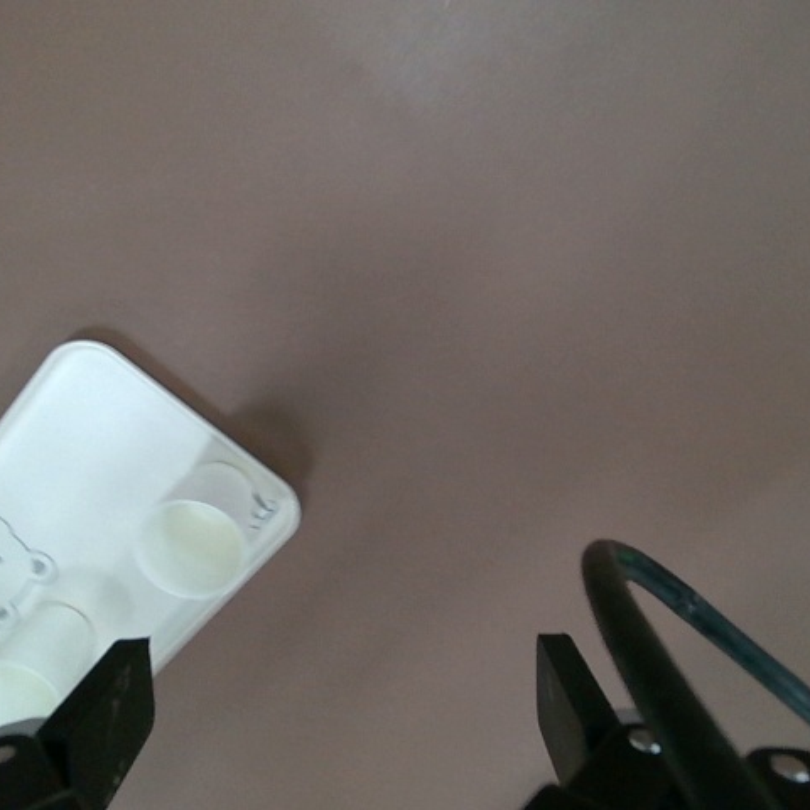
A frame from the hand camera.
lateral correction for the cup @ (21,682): left
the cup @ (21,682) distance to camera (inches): 18.1
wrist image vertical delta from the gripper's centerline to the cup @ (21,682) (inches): down 6.6
